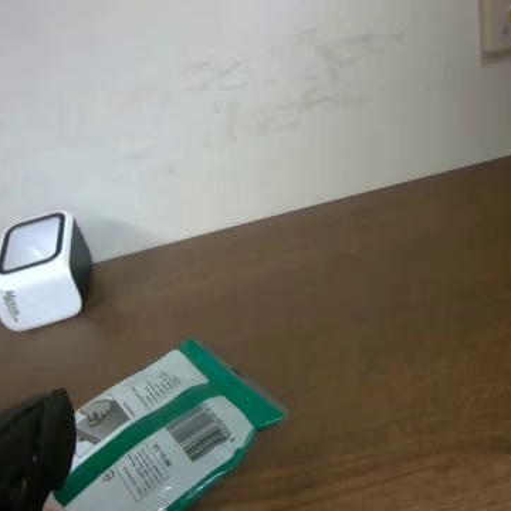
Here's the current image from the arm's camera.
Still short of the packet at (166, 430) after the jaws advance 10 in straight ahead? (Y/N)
N
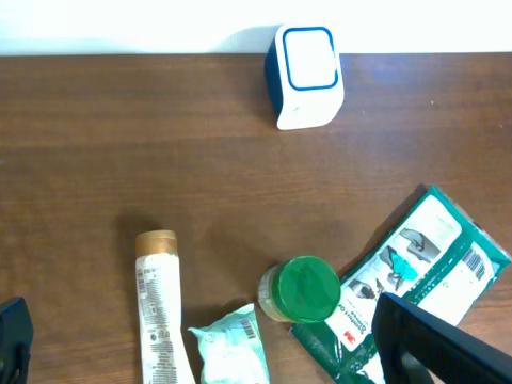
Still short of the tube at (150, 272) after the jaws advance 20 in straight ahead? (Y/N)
N
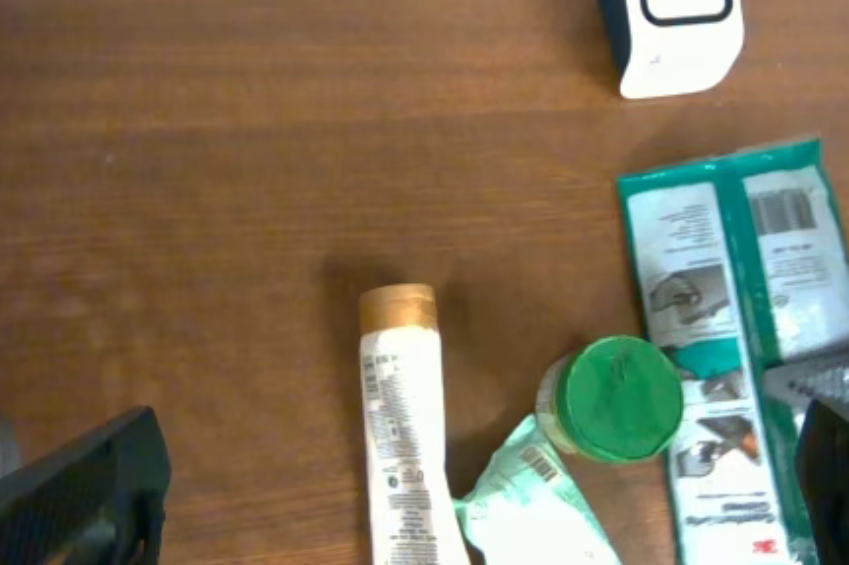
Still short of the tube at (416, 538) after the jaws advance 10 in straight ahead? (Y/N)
N
